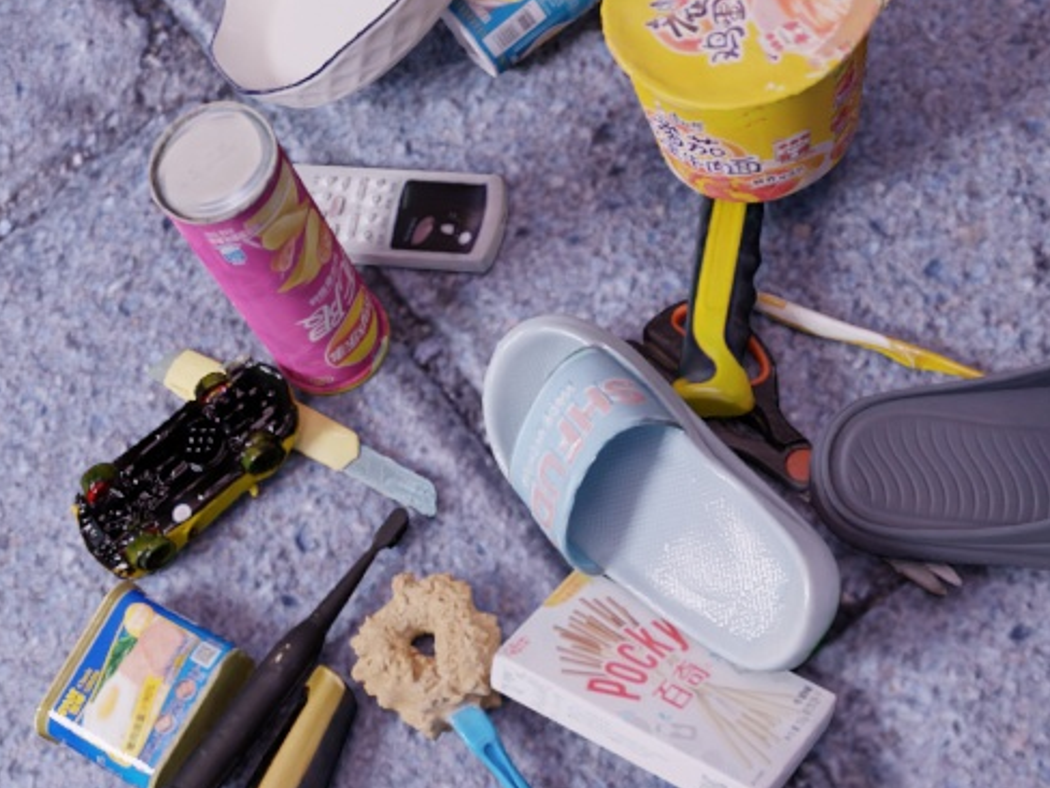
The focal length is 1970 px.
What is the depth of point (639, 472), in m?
0.984
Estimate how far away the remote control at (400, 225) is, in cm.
117.2
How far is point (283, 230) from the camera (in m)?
1.038
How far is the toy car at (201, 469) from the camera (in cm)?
114.9
